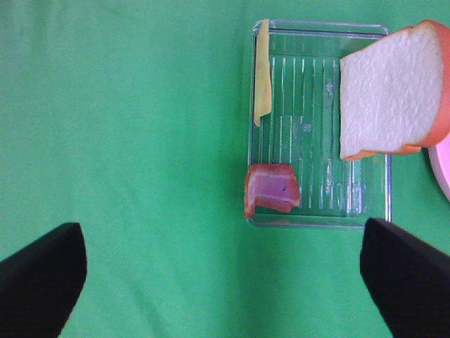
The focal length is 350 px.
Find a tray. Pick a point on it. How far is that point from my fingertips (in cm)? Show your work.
Where the fingertips would meet: at (223, 245), depth ~ 12.1 cm
Tray: at (344, 193), depth ~ 37.3 cm
Ahead = object depth - fingertip depth = 37.3 - 12.1 = 25.2 cm
Right of the fingertips ~ 13.0 cm
Down from the fingertips ~ 1.1 cm
Straight-line distance = sqrt(ahead**2 + right**2 + down**2) = sqrt(25.2**2 + 13.0**2 + 1.1**2) = 28.4 cm
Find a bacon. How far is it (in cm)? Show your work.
Pixel: (271, 183)
Edge pixels: (272, 163), (272, 208)
Apparent span = 208 - 163 = 45 px
True span ~ 4.7 cm
Distance = focal length * true span / apparent span = 350 * 4.7 / 45 = 36.6 cm
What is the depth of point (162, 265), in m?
0.358
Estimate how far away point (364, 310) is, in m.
0.364
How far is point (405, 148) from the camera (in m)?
0.280
